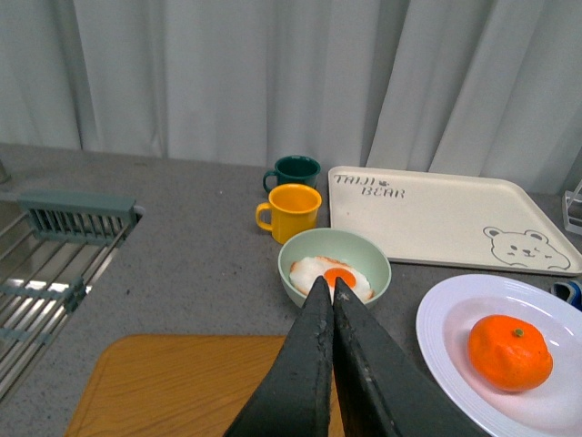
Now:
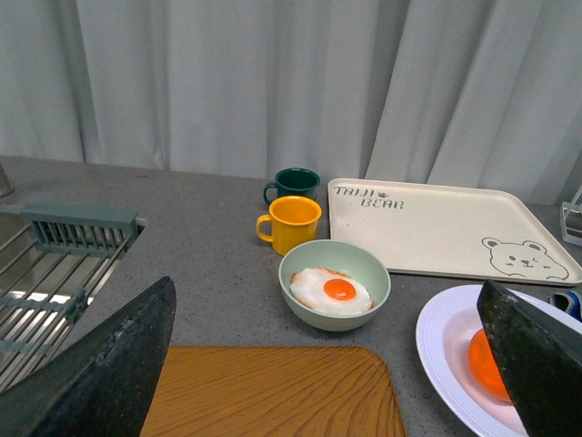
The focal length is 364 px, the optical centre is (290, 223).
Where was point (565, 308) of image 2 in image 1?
[566, 297]
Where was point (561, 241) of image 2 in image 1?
[563, 231]
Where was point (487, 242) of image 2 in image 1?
[489, 231]
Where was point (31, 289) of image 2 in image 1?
[29, 278]
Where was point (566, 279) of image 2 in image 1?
[568, 269]
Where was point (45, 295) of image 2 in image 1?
[44, 283]
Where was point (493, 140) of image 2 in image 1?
[496, 128]
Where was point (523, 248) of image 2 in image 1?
[525, 237]
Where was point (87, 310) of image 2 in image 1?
[85, 299]
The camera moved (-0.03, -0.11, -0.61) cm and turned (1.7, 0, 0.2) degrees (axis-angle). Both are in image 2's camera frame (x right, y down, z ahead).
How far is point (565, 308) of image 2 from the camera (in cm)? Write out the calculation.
Match in image 1: (566, 297)
Lens distortion: small
With the camera's turn undone = (566, 297) rotated by (-1.7, 0, -0.2) degrees = (568, 307)
Shift in x = 568 - 565 = 3 px, too small to triangulate
Depth by eye ≈ 48.7 cm
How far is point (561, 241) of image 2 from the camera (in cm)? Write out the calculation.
Match in image 1: (563, 231)
Lens distortion: small
With the camera's turn undone = (563, 231) rotated by (-1.7, 0, -0.2) degrees = (563, 241)
Shift in x = 563 - 561 = 2 px, too small to triangulate
Depth by eye ≈ 62.9 cm
